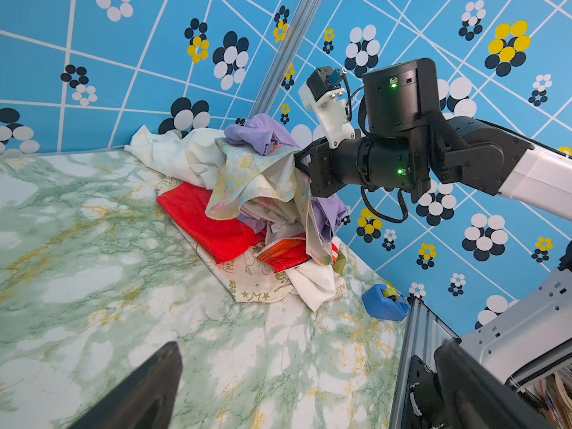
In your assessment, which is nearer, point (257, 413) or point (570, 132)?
point (257, 413)

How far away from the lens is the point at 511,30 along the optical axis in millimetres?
508

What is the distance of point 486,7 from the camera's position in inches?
20.48

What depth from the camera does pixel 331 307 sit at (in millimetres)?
568

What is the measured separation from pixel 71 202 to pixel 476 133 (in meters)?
0.566

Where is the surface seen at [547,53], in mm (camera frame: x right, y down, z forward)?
(545, -313, 487)

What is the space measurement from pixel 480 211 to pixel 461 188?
0.072 m

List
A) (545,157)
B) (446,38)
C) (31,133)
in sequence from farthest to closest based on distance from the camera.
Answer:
(446,38)
(31,133)
(545,157)

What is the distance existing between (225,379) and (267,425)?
78 millimetres

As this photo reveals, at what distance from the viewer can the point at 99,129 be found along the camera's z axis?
562 mm

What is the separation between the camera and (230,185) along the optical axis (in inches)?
17.12

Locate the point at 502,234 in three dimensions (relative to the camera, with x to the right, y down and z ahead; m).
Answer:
(0.541, 0.046, 0.611)

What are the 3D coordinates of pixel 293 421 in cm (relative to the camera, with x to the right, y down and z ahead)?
(1.3, 26.9, 37.6)

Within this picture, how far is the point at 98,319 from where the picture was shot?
0.352m

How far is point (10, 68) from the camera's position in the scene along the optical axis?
16.21 inches

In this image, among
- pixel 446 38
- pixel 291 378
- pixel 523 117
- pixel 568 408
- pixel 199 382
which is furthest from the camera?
pixel 568 408

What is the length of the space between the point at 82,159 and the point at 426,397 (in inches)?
29.60

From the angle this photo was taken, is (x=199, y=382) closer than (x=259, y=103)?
Yes

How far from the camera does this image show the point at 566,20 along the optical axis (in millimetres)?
460

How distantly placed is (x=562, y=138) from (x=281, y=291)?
0.666 metres

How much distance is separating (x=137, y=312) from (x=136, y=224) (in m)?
0.155

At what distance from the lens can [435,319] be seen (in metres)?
0.727
